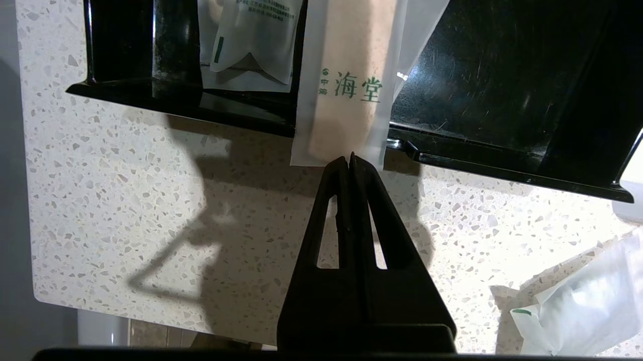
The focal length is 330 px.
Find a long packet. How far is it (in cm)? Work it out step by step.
Position in the image: (353, 28)
Endpoints: (300, 77), (395, 87)
Size in the image = sqrt((395 - 300)**2 + (87 - 77)**2) = 96 px
Real size ~ 3.6 cm
Distance from the camera = focal length * real size / size in the image = 330 * 3.6 / 96 = 12.4 cm
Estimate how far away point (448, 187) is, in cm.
17.6
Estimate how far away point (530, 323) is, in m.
0.169
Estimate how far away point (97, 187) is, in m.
0.180
